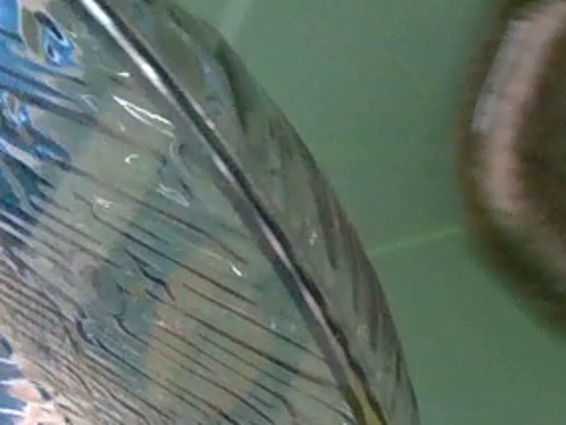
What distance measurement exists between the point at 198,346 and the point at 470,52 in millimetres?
236

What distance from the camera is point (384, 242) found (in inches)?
13.14

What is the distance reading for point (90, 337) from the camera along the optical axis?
151 millimetres

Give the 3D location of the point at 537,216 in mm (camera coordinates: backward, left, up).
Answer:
(-323, -109, -1)

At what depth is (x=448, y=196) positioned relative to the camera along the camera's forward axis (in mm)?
352

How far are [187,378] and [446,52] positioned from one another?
8.91 inches

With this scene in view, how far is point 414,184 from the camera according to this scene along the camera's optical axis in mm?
347

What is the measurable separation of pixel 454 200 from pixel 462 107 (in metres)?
0.042

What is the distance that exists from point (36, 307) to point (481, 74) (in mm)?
235

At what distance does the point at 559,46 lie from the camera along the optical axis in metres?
0.307

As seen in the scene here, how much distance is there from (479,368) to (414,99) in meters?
0.119

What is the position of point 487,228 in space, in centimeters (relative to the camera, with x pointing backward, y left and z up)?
(-33.7, -9.1, -0.7)

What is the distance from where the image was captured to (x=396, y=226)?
341 mm

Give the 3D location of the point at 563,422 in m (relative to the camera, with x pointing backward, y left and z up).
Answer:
(-0.260, -0.099, -0.074)

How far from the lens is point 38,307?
15.4 centimetres

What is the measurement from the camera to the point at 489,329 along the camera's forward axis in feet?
0.974

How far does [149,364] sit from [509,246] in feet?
0.728

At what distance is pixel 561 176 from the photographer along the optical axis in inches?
12.46
